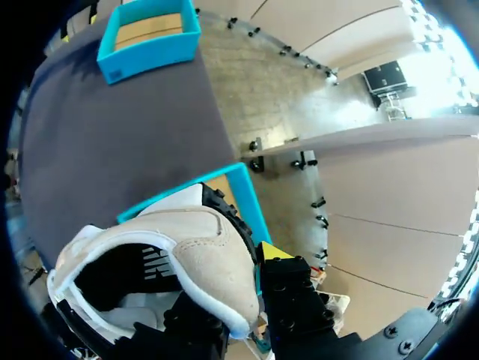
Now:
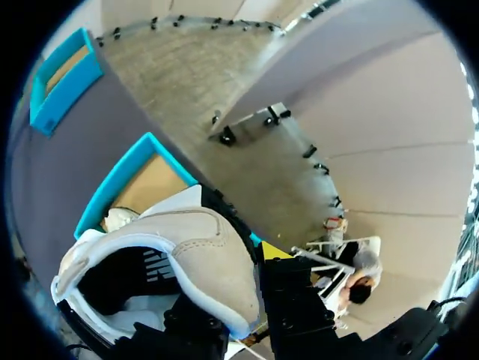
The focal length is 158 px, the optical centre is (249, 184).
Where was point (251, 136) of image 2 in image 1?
[277, 171]
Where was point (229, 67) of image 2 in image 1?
[283, 99]
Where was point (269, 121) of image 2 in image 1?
[296, 163]
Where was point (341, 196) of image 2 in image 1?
[329, 251]
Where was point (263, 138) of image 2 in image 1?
[286, 177]
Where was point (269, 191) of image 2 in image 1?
[272, 225]
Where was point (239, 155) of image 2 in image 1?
[261, 184]
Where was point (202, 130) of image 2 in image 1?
[238, 148]
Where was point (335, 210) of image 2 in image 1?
[319, 261]
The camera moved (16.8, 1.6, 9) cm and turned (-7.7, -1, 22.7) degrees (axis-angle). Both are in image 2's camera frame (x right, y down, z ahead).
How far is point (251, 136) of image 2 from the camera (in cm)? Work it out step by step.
In image 1: (277, 171)
Lens distortion: small
Corrected for the turn = (277, 171) rotated by (7.7, 1, -22.7) degrees = (269, 139)
Disparity in x = 269 - 251 = 18 px
Pixels from centre = 269 - 249 = 20 px
Depth = (focal length * move right - pixels from centre * move ahead) / disparity = (158 * 16.8 - 20 * 9) / 18 = (2654.4 - 180) / 18 = 2474.4 / 18 = 137.5 cm
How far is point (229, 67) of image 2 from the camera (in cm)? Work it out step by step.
In image 1: (283, 99)
Lens distortion: too large to triangulate
Depth by eye: about 129.8 cm
